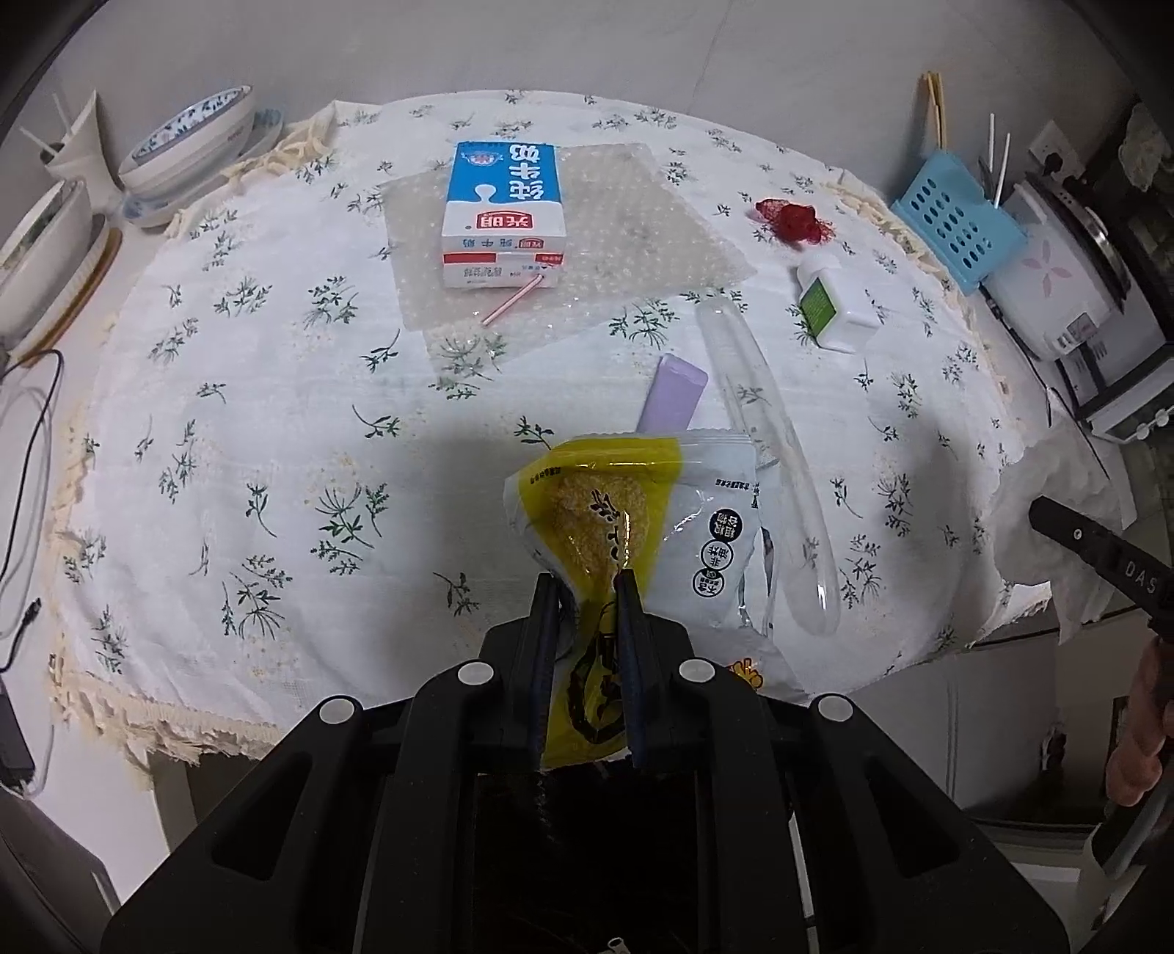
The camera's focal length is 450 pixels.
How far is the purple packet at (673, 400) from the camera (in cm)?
23.8
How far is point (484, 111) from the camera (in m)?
0.327
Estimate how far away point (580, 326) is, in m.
0.243
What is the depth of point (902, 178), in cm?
40.7
